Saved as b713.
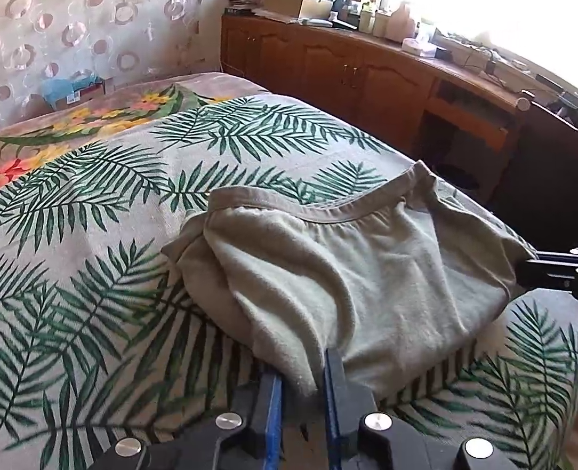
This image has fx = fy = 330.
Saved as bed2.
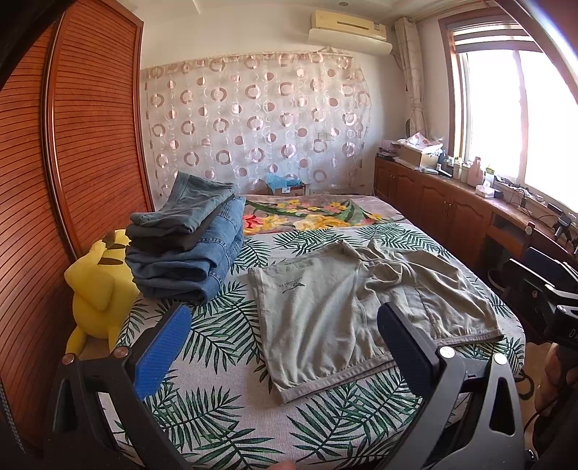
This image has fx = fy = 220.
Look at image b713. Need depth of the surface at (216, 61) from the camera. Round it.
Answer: By my estimate, the surface at (216, 61) is 1.9 metres from the camera.
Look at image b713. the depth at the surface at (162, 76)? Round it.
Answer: The surface at (162, 76) sits 1.7 metres from the camera.
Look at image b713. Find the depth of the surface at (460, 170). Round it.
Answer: The surface at (460, 170) is at a depth of 1.4 metres.
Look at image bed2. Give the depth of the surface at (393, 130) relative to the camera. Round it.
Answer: The distance between the lens and the surface at (393, 130) is 1.9 metres.
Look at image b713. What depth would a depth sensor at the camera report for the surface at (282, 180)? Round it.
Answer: Looking through the camera, the surface at (282, 180) is about 0.3 metres away.
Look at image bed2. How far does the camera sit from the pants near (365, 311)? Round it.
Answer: The camera sees the pants near (365, 311) at a depth of 0.3 metres.
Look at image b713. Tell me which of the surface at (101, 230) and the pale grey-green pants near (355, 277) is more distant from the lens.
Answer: Of the surface at (101, 230) and the pale grey-green pants near (355, 277), the more distant from the viewpoint is the surface at (101, 230).
